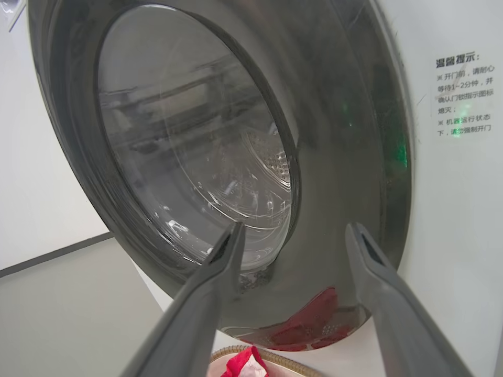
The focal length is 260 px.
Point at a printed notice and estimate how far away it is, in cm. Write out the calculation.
Position in the image: (463, 85)
Edges: (465, 52), (465, 139)
Span in the image = 139 - 52 = 87 px
True span ≈ 5.0 cm
Distance = focal length * true span / span in the image = 260 * 5.0 / 87 = 14.9 cm
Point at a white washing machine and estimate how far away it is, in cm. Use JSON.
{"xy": [298, 117], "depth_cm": 17.3}
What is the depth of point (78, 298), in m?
1.074
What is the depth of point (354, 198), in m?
0.178
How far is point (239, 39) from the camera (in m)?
0.175
